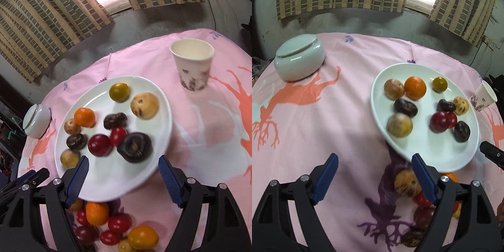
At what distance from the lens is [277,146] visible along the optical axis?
0.151 m

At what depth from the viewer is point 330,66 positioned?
0.250 meters

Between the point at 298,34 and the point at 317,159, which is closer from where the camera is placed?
the point at 317,159

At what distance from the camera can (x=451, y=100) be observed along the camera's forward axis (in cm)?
26.0

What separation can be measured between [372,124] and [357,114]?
0.106 ft

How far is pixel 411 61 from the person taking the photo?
30.2 cm

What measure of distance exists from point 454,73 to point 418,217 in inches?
16.85

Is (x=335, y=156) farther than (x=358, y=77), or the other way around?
(x=358, y=77)

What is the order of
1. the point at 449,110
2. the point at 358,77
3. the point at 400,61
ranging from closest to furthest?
the point at 449,110 → the point at 358,77 → the point at 400,61

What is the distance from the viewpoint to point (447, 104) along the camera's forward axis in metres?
0.207

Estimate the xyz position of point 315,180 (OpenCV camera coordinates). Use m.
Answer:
(-0.043, 0.039, 0.068)

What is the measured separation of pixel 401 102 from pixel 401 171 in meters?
0.110

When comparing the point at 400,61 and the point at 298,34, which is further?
the point at 298,34

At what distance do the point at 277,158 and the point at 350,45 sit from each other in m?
0.345

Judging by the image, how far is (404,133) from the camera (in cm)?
17.3

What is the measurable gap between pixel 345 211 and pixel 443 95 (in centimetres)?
32.0

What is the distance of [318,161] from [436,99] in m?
0.275

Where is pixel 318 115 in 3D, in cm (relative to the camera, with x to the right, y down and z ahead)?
(-10.4, -1.8, 19.1)

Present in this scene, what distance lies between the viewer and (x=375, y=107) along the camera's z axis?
0.182 metres

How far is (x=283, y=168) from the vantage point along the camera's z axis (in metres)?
0.139

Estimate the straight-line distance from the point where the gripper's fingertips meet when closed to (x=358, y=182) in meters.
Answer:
0.061

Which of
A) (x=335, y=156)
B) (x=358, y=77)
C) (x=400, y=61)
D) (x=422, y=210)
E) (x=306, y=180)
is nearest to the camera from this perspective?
(x=306, y=180)

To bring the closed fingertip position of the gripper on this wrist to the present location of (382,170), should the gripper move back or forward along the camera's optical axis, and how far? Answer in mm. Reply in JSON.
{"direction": "forward", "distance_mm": 38}

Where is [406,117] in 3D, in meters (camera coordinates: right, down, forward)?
(0.043, -0.012, 0.177)

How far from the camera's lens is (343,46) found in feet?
0.936

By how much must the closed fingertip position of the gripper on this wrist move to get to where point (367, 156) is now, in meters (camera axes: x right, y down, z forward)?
(-0.013, 0.014, 0.045)

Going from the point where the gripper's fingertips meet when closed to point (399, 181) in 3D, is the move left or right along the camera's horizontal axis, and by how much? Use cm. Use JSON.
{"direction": "right", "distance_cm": 3.2}
